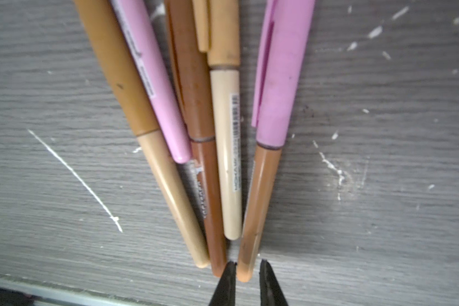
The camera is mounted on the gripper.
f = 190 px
To line the hand up with the brown pen at pixel (x=187, y=60), how far left or right, and how far up or down? A rough figure will do. Left 24 millimetres, then up 89 millimetres.
Along the direction of approach, how far does the brown pen at pixel (x=187, y=60) lie ahead of the tips? A rough figure will do. 23 millimetres.
